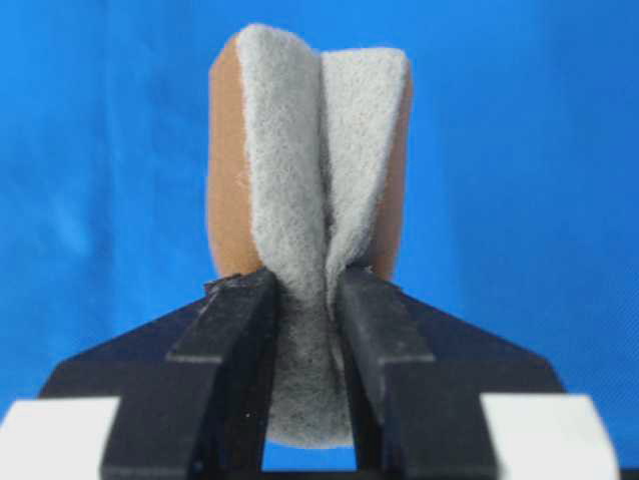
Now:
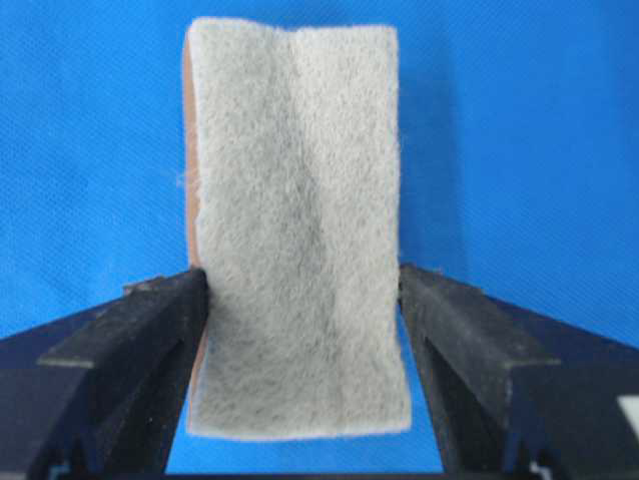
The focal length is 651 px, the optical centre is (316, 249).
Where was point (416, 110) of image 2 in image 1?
[578, 226]
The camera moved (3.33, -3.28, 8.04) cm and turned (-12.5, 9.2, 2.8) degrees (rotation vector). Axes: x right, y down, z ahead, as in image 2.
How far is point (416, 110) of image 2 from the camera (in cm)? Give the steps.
Same point in image 1: (578, 226)
Lens distortion: small
With the camera's turn undone = (578, 226) rotated by (12.5, -9.2, -2.8) degrees = (464, 75)
Parallax in x = 464 - 416 = 48 px
Pixels from centre = 464 - 316 = 148 px
Depth = (focal length × move right - pixels from centre × move ahead) / parallax = (651 × 3.33 - 148 × 8.04) / 48 = (2167.83 - 1189.92) / 48 = 977.91 / 48 = 20.4 cm
